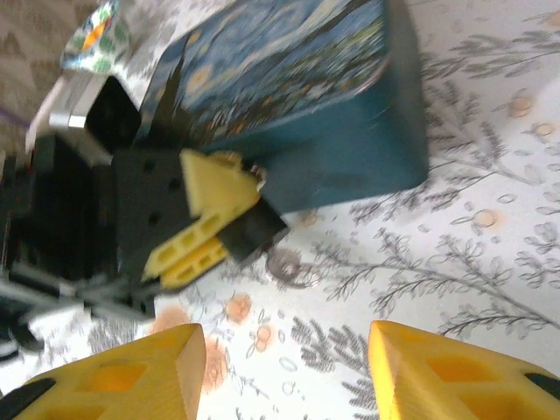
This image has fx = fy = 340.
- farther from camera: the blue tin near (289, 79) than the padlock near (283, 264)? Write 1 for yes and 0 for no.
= 0
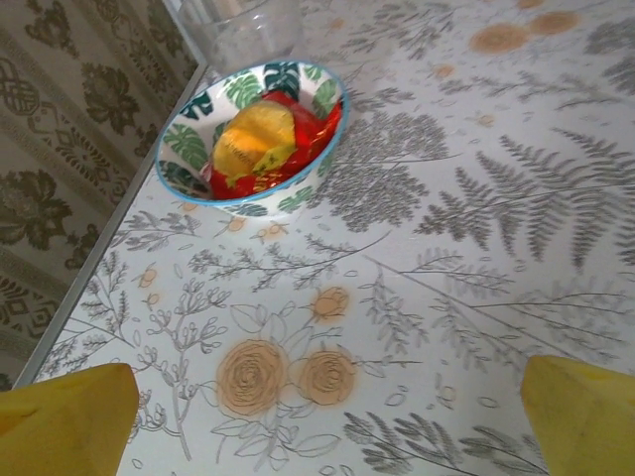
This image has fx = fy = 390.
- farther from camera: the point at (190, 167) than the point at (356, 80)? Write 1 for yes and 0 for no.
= 0
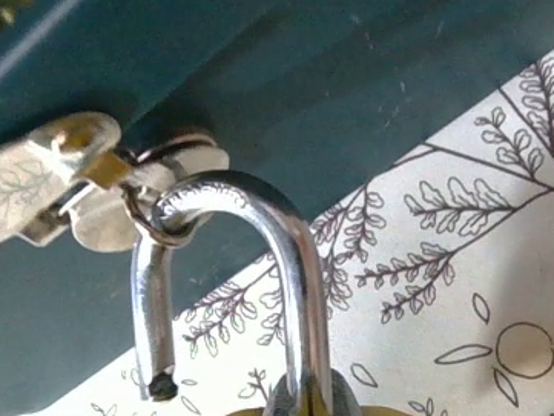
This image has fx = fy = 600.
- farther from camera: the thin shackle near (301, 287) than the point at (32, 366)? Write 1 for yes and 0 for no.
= 0
